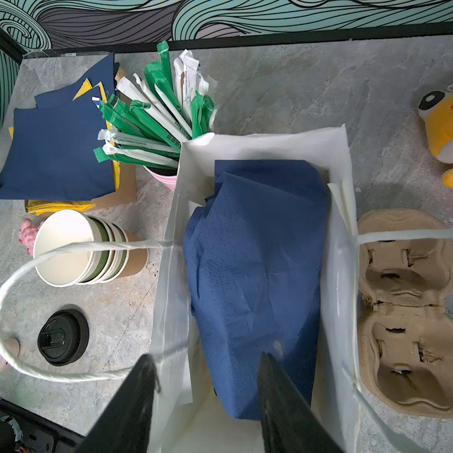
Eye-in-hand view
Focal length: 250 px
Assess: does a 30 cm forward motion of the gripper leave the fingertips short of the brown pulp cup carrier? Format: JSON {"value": false}
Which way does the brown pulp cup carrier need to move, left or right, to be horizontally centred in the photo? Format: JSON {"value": "left"}
